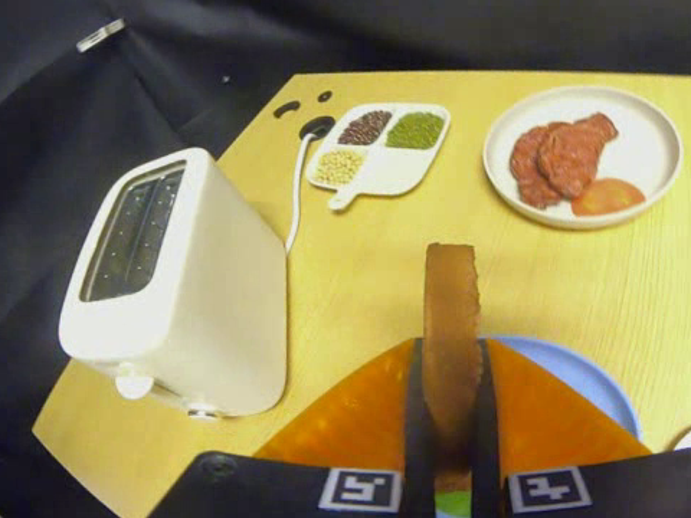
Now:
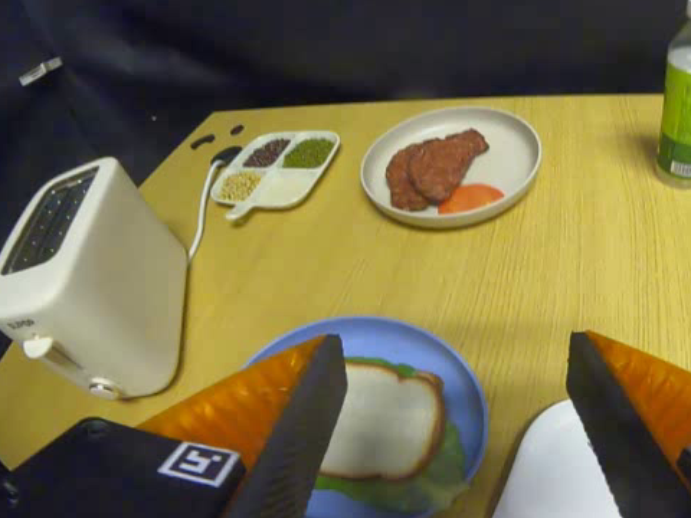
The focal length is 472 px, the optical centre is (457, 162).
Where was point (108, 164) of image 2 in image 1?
[197, 158]
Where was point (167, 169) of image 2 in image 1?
[249, 139]
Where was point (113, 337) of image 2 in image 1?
[217, 362]
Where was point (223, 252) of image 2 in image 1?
[327, 244]
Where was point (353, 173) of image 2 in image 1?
[471, 158]
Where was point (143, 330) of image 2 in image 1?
[249, 348]
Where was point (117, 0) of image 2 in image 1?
out of view
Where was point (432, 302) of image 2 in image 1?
[573, 314]
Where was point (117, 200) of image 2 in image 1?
[212, 204]
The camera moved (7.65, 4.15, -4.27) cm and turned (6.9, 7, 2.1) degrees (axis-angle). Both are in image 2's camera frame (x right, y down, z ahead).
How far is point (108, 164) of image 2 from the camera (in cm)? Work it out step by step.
Match in image 1: (197, 158)
Lens distortion: too large to triangulate
Depth ≈ 36.1 cm
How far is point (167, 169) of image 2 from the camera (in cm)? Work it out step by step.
Match in image 1: (249, 139)
Lens distortion: too large to triangulate
Depth ≈ 66.5 cm
